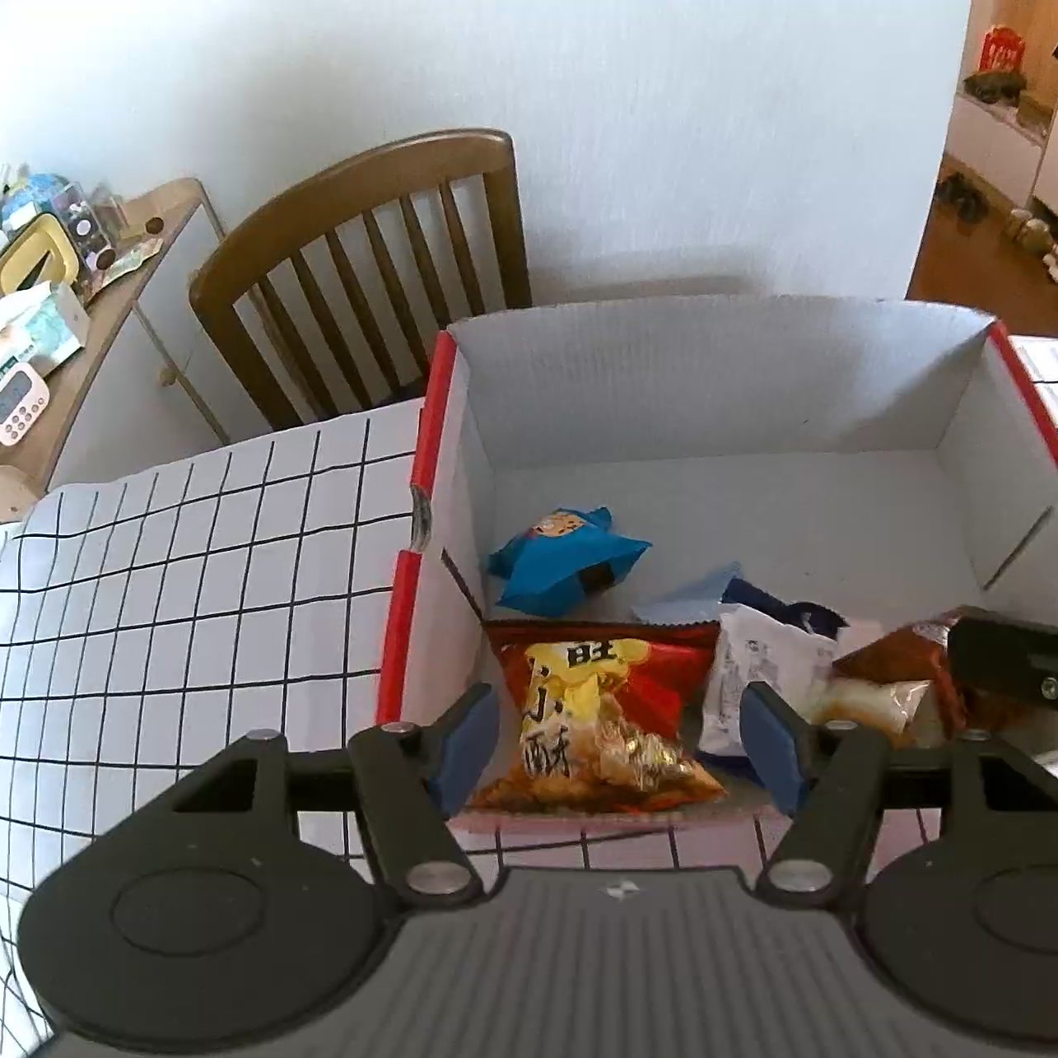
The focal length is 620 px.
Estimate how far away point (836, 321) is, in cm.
27.1
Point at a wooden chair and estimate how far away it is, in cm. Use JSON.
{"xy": [356, 188], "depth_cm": 61.4}
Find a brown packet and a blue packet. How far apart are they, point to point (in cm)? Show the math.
Brown packet: at (892, 659), depth ≈ 24.7 cm
Blue packet: at (570, 560), depth ≈ 25.6 cm
Gap across the image ≈ 14.6 cm
Depth gap = 25.6 − 24.7 = 0.9 cm
Straight-line distance = √(gap across the image² + depth gap²) = √(14.6² + 0.9²) = 14.6 cm
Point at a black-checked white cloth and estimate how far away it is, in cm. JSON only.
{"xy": [174, 592], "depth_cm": 32.4}
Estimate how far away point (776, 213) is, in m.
0.971
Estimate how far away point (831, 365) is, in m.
0.294
